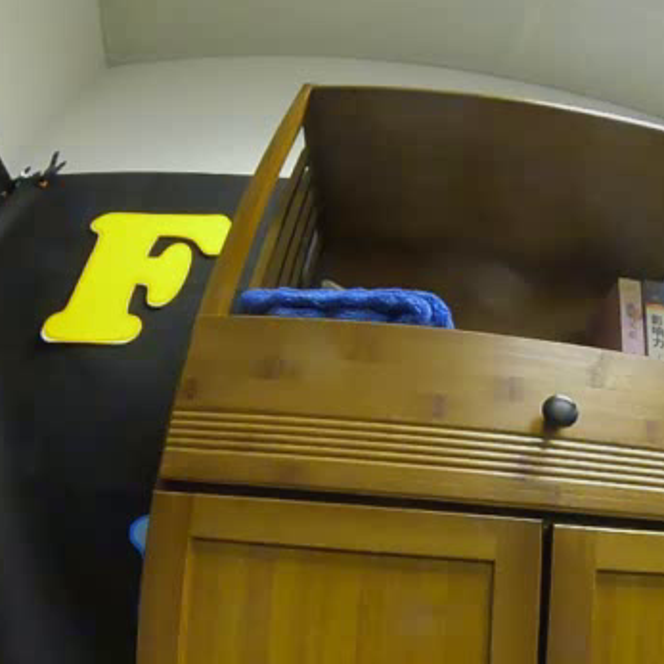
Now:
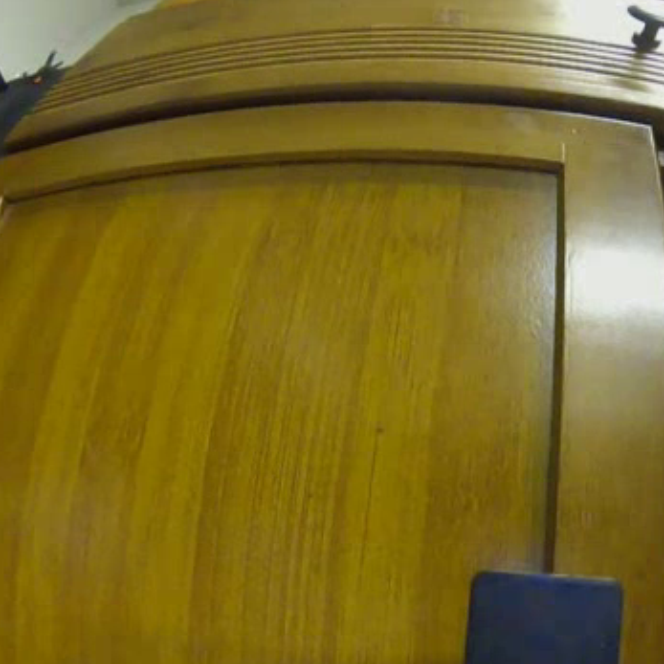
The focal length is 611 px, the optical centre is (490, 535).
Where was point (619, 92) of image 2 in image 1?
[529, 489]
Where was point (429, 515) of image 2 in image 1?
out of view
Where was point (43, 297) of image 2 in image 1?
[253, 616]
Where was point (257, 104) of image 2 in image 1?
[341, 496]
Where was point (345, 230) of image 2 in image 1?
[403, 601]
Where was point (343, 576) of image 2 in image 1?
out of view
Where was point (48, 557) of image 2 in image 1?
out of view
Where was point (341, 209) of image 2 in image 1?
[400, 589]
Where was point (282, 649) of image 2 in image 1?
out of view
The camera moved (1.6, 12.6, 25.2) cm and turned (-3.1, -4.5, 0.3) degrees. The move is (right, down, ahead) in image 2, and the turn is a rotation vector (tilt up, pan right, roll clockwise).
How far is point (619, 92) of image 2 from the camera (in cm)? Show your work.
Match in image 1: (529, 489)
Lens distortion: too large to triangulate
Depth by eye ~ 15.9 cm
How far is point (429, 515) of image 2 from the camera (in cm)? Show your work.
Match in image 1: out of view, so can't triangulate
Depth by eye ~ 14.5 cm
